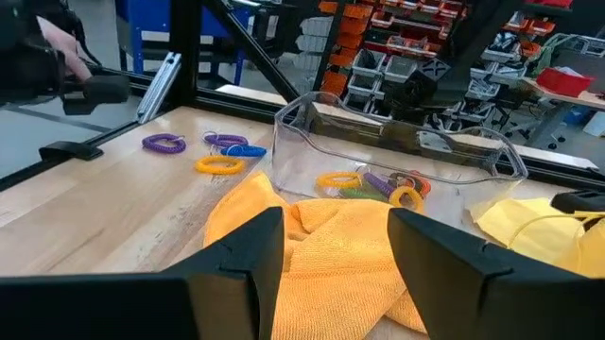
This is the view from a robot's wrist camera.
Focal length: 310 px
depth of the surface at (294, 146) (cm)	33.5
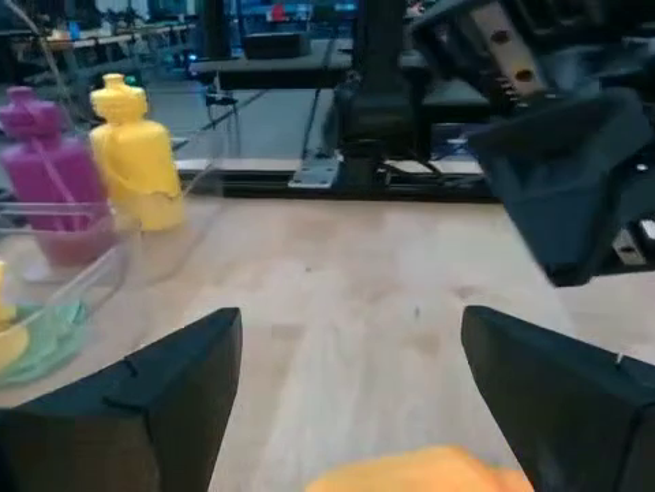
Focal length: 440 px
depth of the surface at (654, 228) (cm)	20.8
